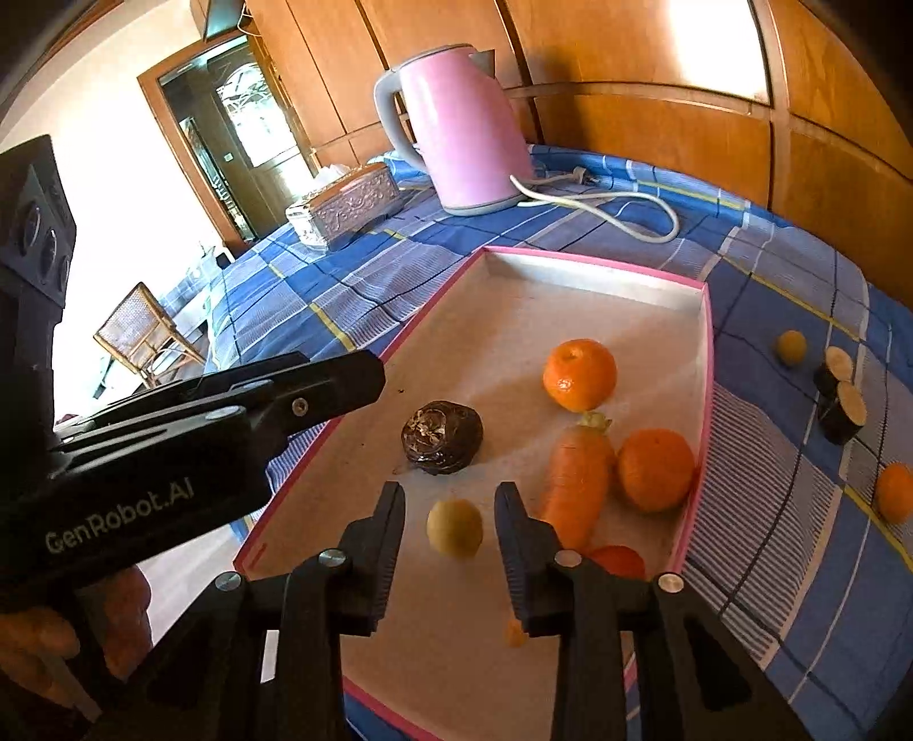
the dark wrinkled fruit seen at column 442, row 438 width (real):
4.0 centimeters
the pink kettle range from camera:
32.1 centimeters
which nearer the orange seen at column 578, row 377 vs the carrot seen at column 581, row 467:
The carrot
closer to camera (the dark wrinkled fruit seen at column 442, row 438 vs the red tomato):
The red tomato
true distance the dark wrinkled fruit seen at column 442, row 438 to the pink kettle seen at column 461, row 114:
39.1 centimeters
